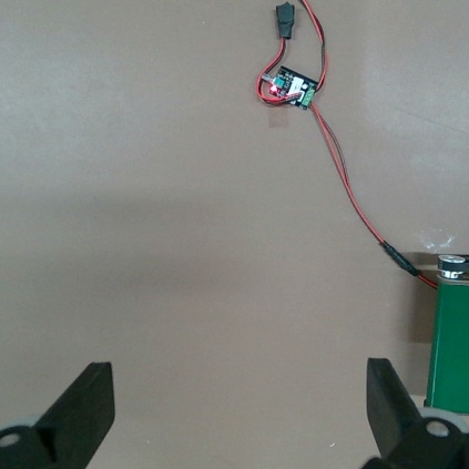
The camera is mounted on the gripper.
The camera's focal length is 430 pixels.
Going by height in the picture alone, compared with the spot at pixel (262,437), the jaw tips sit higher.
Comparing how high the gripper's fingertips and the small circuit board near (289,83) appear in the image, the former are lower.
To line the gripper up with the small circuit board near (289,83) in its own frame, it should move 1.3 inches to the right and 6.9 inches up.
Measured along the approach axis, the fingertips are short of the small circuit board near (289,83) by 13.9 inches.
